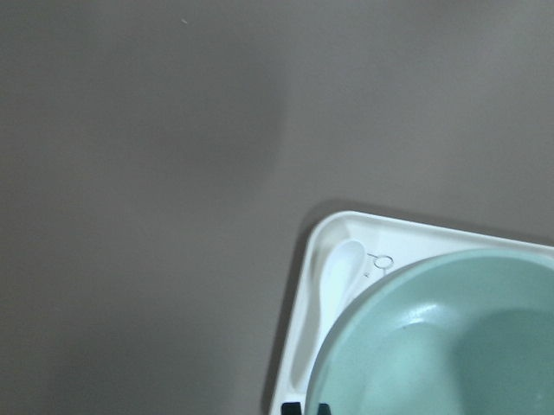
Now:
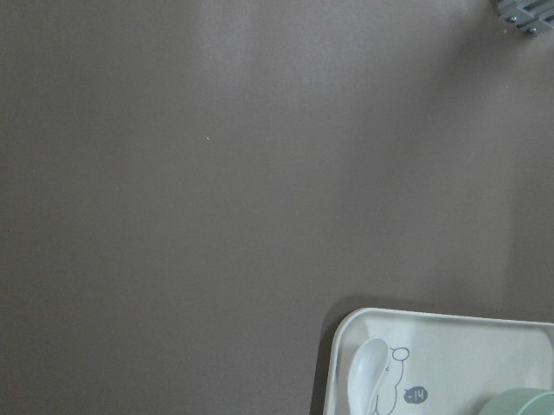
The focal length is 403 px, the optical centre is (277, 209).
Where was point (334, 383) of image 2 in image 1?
[307, 281]
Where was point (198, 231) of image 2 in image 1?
[171, 119]
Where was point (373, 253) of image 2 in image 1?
[361, 157]
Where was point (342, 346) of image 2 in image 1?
[318, 246]
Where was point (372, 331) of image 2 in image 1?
[354, 236]
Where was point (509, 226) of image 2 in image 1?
[525, 140]
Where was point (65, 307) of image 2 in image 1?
[40, 182]
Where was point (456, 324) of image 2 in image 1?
[448, 239]
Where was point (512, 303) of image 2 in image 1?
[517, 224]
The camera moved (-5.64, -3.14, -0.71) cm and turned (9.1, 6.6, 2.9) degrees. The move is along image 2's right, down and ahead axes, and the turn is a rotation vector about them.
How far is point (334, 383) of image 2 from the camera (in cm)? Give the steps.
Same point in image 1: (307, 281)
Lens distortion: small
With the camera's turn undone = (307, 281) rotated by (-9.1, -6.6, -2.9) degrees = (266, 349)
Parallax in x = 266 - 334 = -68 px
Pixels from centre = 266 - 277 = -11 px
Depth = (focal length × move right - pixels from centre × move ahead) / parallax = (403 × (-5.64) - (-11) × (-0.71)) / (-68) = (-2272.92 - 7.81) / (-68) = -2280.73 / (-68) = 33.5 cm
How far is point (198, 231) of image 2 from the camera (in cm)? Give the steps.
Same point in image 1: (171, 119)
Lens distortion: small
With the camera's turn undone = (171, 119) rotated by (-9.1, -6.6, -2.9) degrees = (120, 189)
Parallax in x = 120 - 198 = -78 px
Pixels from centre = 120 - 277 = -157 px
Depth = (focal length × move right - pixels from centre × move ahead) / parallax = (403 × (-5.64) - (-157) × (-0.71)) / (-78) = (-2272.92 - 111.47) / (-78) = -2384.39 / (-78) = 30.6 cm
